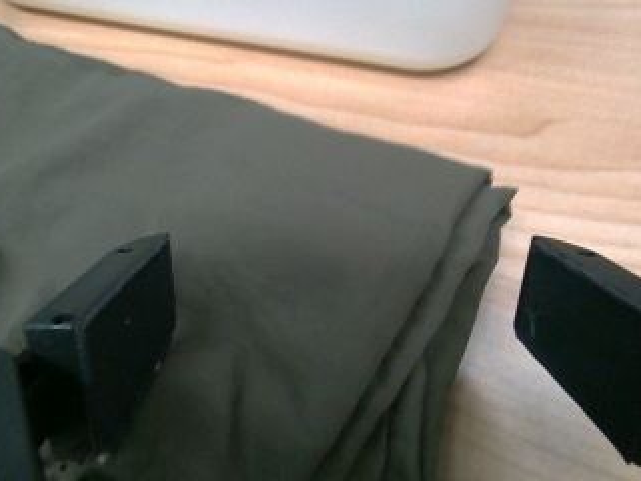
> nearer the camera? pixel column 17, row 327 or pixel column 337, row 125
Pixel column 17, row 327 is closest.
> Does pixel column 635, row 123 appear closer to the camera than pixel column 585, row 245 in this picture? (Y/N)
N
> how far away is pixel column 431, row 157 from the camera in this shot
It's about 15.0 centimetres away.
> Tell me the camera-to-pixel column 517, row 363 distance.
The camera is 11.8 centimetres from pixel column 517, row 363.
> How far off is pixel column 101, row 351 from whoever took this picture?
Depth: 6.5 centimetres.
